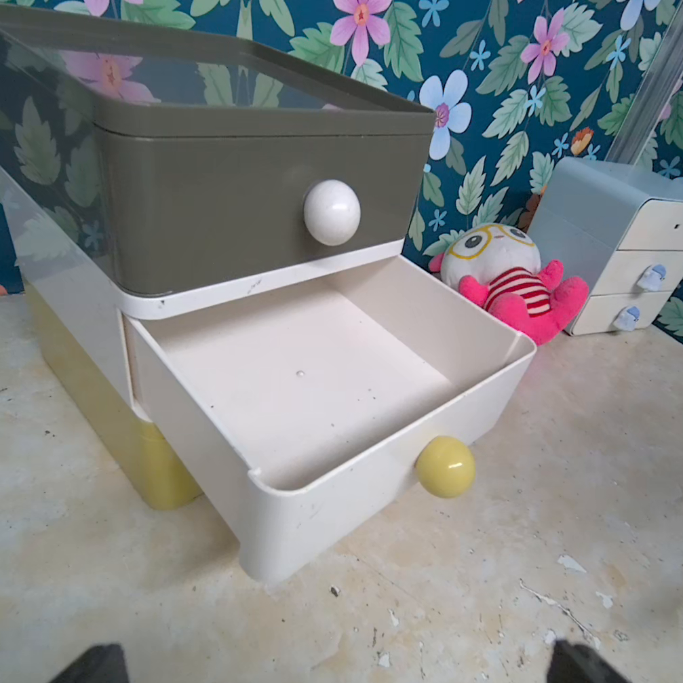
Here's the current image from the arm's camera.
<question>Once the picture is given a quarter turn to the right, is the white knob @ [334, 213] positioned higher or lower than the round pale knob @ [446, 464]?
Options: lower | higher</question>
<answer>higher</answer>
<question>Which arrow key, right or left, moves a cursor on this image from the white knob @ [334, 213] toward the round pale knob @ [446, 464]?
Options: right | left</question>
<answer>right</answer>
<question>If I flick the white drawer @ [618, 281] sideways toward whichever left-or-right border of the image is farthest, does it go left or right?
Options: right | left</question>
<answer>left</answer>
